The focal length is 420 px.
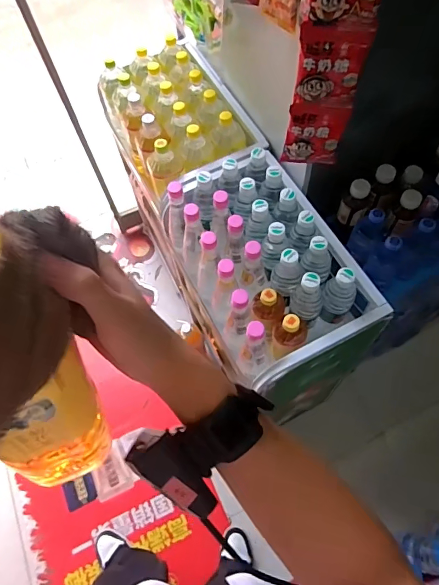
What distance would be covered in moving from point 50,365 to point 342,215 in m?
0.860

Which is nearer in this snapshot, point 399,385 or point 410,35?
point 410,35

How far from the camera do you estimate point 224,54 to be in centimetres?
100.8

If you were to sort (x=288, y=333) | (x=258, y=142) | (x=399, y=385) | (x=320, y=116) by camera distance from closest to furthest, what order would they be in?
(x=320, y=116) → (x=288, y=333) → (x=258, y=142) → (x=399, y=385)

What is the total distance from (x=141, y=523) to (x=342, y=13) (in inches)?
55.95

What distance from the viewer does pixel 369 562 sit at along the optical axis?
0.952 ft

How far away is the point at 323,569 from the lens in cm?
30.1

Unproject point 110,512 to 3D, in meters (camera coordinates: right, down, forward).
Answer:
(-0.355, 0.715, 1.360)

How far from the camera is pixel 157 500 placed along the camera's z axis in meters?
1.371

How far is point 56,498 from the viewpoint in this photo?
54.49 inches

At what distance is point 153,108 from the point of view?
1083 millimetres

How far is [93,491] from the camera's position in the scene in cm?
138.4

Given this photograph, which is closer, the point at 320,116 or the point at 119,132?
the point at 320,116

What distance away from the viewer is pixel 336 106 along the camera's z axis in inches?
27.38

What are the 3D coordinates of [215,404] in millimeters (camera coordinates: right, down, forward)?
(-2, 78, 291)

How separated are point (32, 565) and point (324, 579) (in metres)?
1.355

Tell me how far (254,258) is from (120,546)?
1.006 meters

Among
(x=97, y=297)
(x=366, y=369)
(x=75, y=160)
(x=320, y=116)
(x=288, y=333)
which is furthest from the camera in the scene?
(x=75, y=160)

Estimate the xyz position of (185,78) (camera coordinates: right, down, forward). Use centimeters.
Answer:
(-8.9, -55.5, 108.6)

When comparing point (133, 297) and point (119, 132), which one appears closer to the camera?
point (133, 297)

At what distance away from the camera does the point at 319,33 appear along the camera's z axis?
602 millimetres

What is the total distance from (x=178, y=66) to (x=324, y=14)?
61.6 cm

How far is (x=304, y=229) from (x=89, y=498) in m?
1.135
